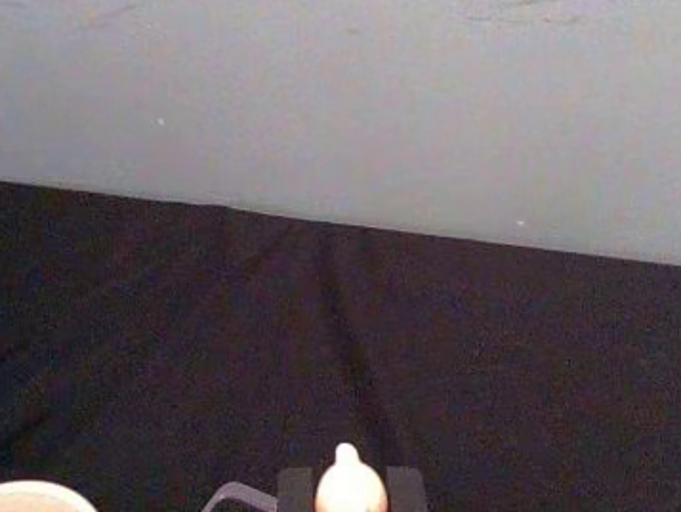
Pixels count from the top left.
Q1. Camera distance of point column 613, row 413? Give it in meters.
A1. Close to 0.348 m.

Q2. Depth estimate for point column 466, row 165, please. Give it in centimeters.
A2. 45.9 cm, roughly.

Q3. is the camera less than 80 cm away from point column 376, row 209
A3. Yep

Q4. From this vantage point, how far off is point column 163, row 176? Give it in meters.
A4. Approximately 0.630 m.

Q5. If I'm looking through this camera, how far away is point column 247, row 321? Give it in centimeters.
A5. Looks like 47.3 cm.

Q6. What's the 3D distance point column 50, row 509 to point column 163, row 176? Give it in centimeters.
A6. Around 37.0 cm, point to point.

